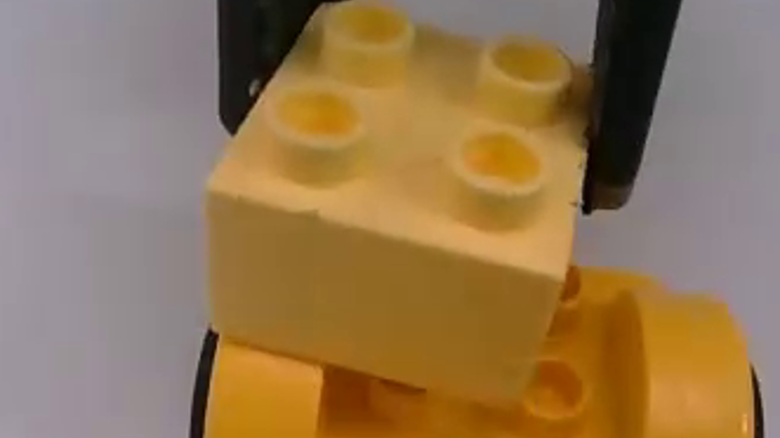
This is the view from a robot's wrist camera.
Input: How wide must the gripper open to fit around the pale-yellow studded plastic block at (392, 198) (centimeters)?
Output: Edge to edge, the pale-yellow studded plastic block at (392, 198) spans 3.2 centimeters.
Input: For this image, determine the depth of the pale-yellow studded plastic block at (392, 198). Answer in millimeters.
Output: The camera sees the pale-yellow studded plastic block at (392, 198) at a depth of 83 millimeters.
